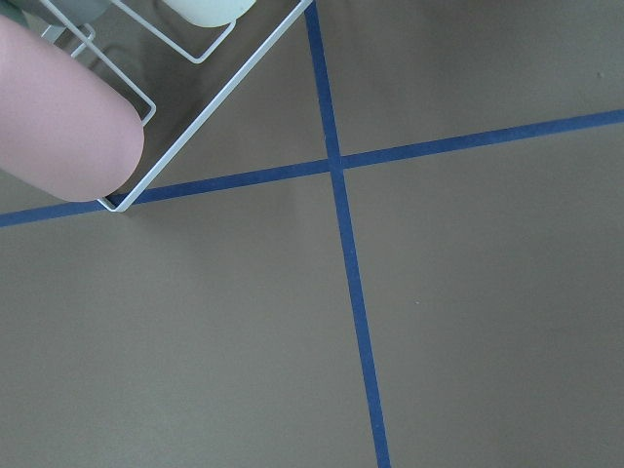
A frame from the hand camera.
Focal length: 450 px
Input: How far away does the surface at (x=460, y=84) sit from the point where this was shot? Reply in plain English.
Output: Seen from the camera, the surface at (x=460, y=84) lies at a depth of 34.1 cm.
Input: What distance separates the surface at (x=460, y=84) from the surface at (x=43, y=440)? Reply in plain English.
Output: The distance from the surface at (x=460, y=84) to the surface at (x=43, y=440) is 43.1 cm.
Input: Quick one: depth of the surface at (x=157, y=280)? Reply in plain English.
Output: Relative to the camera, the surface at (x=157, y=280) sits at a depth of 35.5 cm.
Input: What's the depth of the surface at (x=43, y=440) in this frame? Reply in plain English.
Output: In this image, the depth of the surface at (x=43, y=440) is roughly 36.3 cm.
